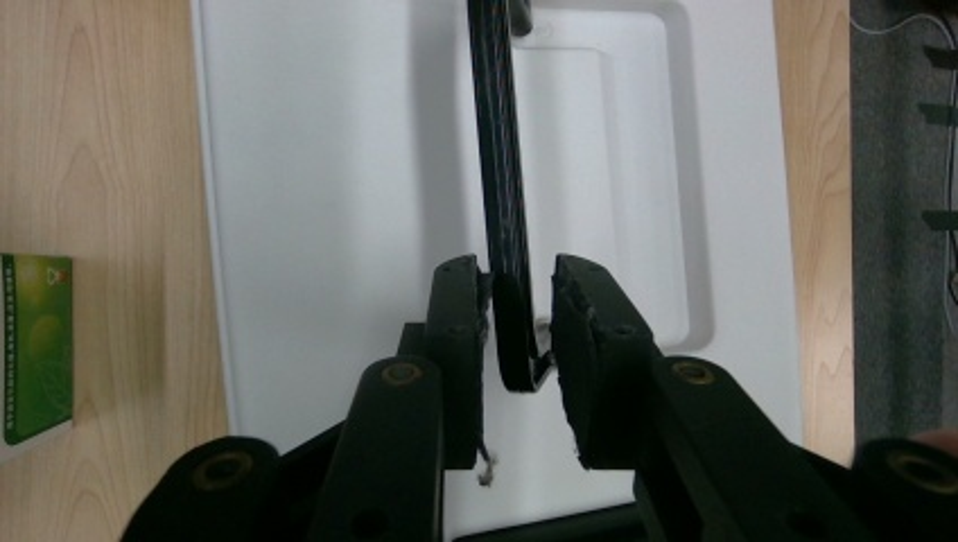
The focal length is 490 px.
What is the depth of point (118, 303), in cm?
24.8
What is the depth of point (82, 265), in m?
0.245
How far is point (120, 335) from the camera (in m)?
0.248
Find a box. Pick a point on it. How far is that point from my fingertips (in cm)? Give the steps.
Where the fingertips would meet: pixel (516, 308), depth ~ 11.2 cm
Box: pixel (35, 276), depth ~ 21.7 cm
Forward = object depth - fingertip depth = 21.7 - 11.2 = 10.5 cm
Right of the fingertips ~ -20.6 cm
Down from the fingertips ~ -0.6 cm
Total distance = sqrt(forward**2 + right**2 + down**2) = sqrt(10.5**2 + (-20.6)**2 + (-0.6)**2) = 23.1 cm
